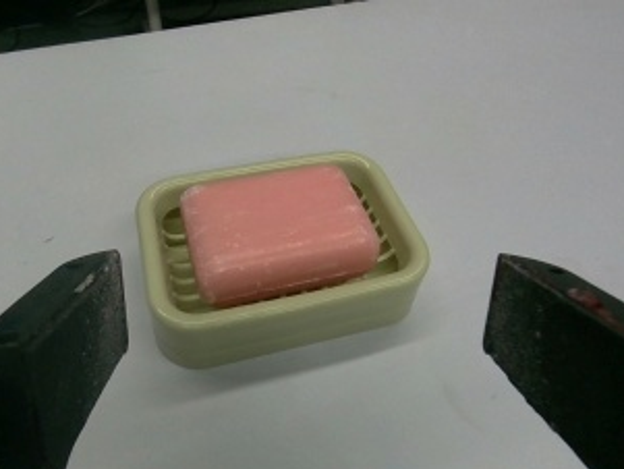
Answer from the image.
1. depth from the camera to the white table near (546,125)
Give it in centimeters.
30.6
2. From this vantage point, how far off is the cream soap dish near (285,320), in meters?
0.181
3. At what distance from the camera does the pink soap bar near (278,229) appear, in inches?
7.2
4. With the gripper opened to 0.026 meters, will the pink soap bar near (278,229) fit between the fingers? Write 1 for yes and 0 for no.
0
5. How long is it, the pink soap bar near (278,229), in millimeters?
76
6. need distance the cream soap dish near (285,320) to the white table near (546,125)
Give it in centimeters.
25.2
